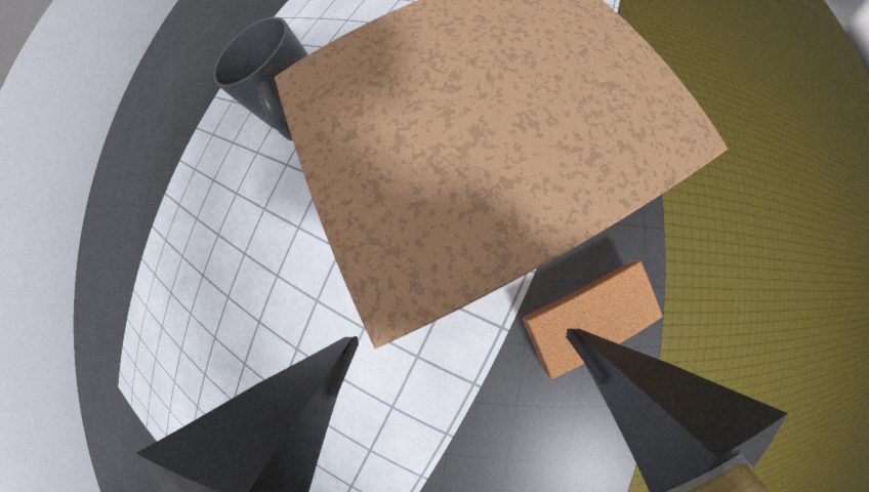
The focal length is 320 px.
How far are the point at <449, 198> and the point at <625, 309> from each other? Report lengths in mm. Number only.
125
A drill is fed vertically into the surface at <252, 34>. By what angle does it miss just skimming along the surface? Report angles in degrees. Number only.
1
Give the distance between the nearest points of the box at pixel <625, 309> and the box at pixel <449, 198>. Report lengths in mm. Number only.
23
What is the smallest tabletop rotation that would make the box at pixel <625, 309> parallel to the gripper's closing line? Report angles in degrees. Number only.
22
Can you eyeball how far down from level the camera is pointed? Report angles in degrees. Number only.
77
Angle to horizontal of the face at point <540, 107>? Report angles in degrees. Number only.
0
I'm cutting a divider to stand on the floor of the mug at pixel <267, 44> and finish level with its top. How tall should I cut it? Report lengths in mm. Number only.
67
